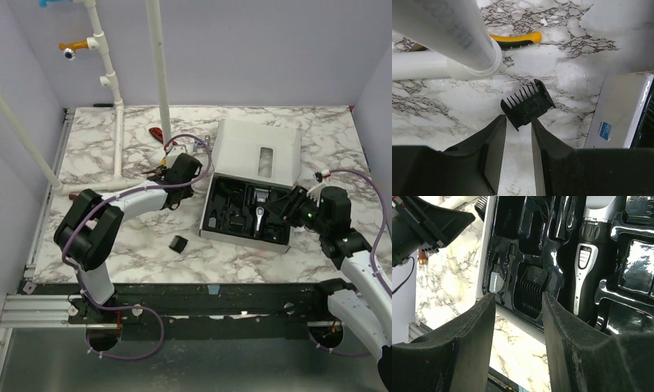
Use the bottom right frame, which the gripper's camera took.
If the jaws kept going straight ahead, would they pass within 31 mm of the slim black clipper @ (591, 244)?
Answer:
no
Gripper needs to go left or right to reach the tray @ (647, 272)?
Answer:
Easy: right.
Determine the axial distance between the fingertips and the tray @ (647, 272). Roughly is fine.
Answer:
0.03 m along the approach axis.
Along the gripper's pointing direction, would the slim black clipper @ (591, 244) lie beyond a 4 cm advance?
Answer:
yes
